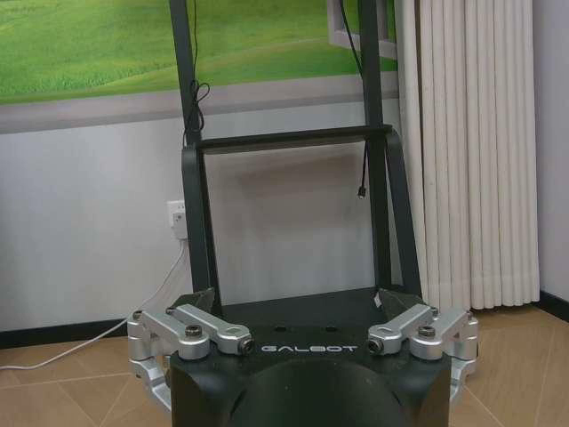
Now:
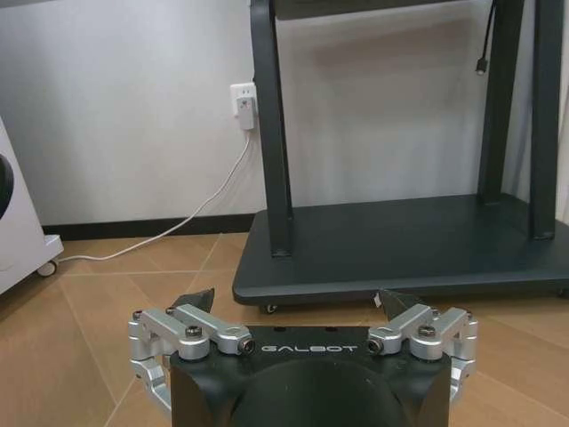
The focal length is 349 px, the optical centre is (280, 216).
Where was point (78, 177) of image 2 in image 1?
[14, 284]
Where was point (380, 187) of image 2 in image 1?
[298, 284]
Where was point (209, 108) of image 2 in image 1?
[148, 220]
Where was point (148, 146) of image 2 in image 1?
[88, 253]
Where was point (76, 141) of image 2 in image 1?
[17, 250]
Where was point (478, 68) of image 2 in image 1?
[359, 194]
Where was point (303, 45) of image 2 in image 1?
[228, 172]
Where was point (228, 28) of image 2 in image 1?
[166, 157]
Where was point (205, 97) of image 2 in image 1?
[145, 211]
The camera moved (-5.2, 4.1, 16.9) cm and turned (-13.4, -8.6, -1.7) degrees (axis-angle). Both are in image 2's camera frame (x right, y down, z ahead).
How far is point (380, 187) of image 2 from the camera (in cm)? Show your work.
Same point in image 1: (298, 284)
Lens distortion: small
With the camera's turn undone = (298, 284) rotated by (13.4, 8.6, 1.7) degrees = (350, 203)
Parallax in x = 350 − 380 = -30 px
Pixels from centre = 350 − 280 = 70 px
Depth = (focal length × move right − pixels from centre × move ahead) / parallax = (349 × (-5.2) − 70 × 16.9) / (-30) = (-1814.8 − 1183) / (-30) = -2997.8 / (-30) = 99.9 cm
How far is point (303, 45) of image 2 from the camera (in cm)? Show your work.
Same point in image 1: (228, 172)
Lens distortion: small
With the camera's turn undone = (228, 172) rotated by (13.4, 8.6, 1.7) degrees = (282, 85)
Parallax in y = 85 − 45 = 40 px
Pixels from centre = 85 − 216 = -131 px
Depth = (focal length × move down − pixels from centre × move ahead) / parallax = (349 × 4.1 − (-131) × 16.9) / 40 = (1430.9 − (-2213.9)) / 40 = 3644.8 / 40 = 91.1 cm
